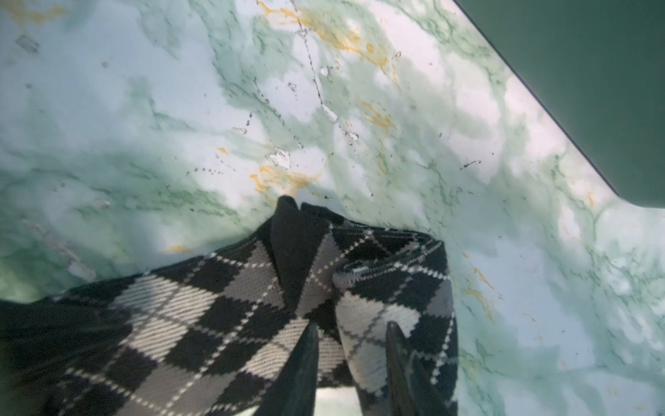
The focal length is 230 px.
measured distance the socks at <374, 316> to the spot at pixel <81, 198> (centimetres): 14.5
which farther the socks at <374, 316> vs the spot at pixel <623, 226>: spot at pixel <623, 226>
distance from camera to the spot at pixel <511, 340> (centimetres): 14.4
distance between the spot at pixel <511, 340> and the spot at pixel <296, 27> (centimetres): 21.5
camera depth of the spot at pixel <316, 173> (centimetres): 12.7
